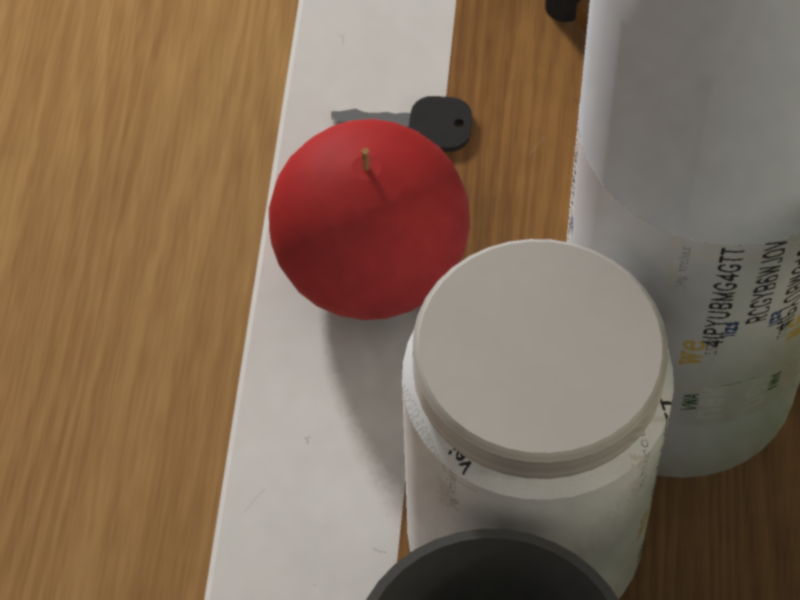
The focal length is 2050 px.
Say which is more distant from the camera: the spot at (259,171) or the spot at (725,319).
Farther: the spot at (259,171)

Find the depth of the jar at (537,403).
Approximately 0.59 meters.

Order the spot at (208,219) and the key at (426,120) by distance to the camera: which is closest?
Closer: the key at (426,120)

Which one is closer up, the spot at (428,290) or the spot at (50,443)?
The spot at (428,290), I think.

At what distance from the camera does the spot at (101,248) appear?
Close to 1.54 meters.

How far away from the viewer does the spot at (107,73) sit?
Around 1.63 meters.

